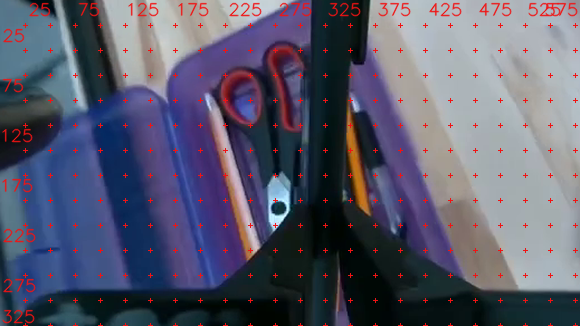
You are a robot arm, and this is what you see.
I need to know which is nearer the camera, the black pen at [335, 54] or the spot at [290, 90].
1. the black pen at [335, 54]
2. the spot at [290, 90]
1
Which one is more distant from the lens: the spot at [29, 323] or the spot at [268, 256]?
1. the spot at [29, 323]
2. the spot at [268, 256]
2
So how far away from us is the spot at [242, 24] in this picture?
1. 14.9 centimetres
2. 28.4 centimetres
2
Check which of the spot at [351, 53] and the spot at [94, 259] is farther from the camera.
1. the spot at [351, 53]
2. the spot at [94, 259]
2
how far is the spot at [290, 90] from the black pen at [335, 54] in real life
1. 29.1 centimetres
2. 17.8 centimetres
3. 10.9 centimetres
2
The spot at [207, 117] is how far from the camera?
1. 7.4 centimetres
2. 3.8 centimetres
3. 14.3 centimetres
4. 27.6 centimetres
4
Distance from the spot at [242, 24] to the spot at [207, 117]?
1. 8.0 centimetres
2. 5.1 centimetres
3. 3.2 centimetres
1
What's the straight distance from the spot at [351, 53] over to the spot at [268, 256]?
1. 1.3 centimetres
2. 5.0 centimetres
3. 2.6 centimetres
2
